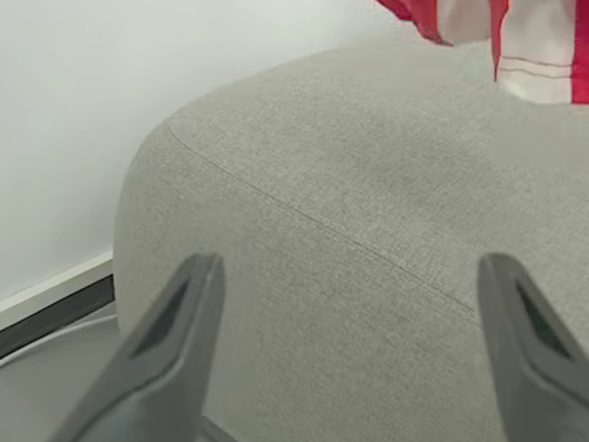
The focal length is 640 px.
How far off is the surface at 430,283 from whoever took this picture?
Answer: 35.0 cm.
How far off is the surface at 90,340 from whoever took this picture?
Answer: 65.3 cm.
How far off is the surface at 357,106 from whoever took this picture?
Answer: 46.7 cm.
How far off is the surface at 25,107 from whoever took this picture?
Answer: 54.0 cm.
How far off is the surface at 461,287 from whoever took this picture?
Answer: 34.5 cm.
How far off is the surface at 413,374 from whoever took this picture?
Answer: 34.7 cm.
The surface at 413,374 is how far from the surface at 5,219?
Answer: 40.4 cm.
